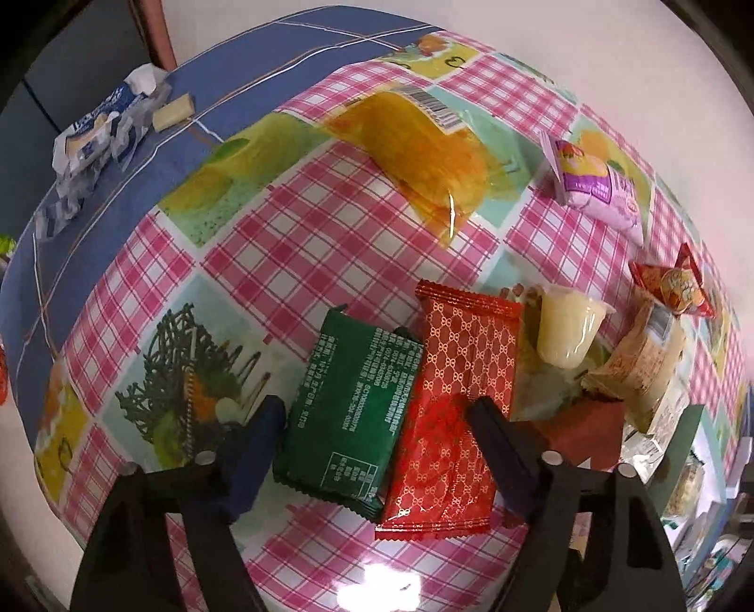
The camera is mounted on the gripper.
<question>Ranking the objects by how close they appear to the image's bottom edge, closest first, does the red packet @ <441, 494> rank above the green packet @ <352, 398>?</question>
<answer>Yes.</answer>
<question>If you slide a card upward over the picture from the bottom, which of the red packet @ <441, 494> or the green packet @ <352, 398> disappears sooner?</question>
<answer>The red packet.</answer>
